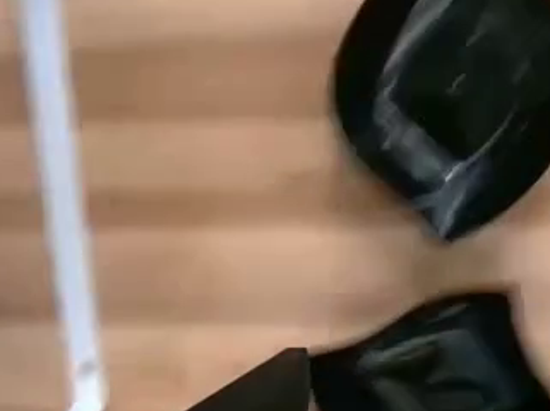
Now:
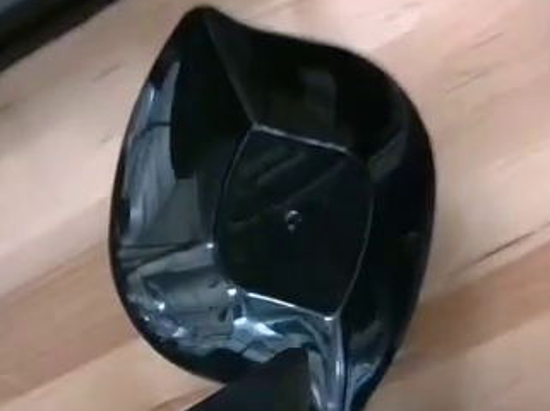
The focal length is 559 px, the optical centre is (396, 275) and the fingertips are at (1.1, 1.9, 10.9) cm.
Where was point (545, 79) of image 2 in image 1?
out of view
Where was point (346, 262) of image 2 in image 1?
[485, 132]
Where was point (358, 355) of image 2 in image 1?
[466, 204]
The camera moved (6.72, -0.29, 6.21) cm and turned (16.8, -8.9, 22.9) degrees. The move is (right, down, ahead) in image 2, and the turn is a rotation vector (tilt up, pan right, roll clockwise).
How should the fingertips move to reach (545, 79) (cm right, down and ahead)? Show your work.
Same point in image 1: out of view, so can't triangulate
Depth by eye ≈ 14.8 cm
Right of the camera = (x - centre x) * depth / focal length = (545 - 396) * 14.8 / 559 = 3.9 cm
Down from the camera = (y - centre y) * depth / focal length = (79 - 275) * 14.8 / 559 = -5.2 cm
From the fingertips = (right, down, depth) - fingertips = (3.9, -5.2, 14.8) - (1.1, 1.9, 10.9) = (2.8, -7.1, 3.9) cm
Would closing now pinch that exact spot? no
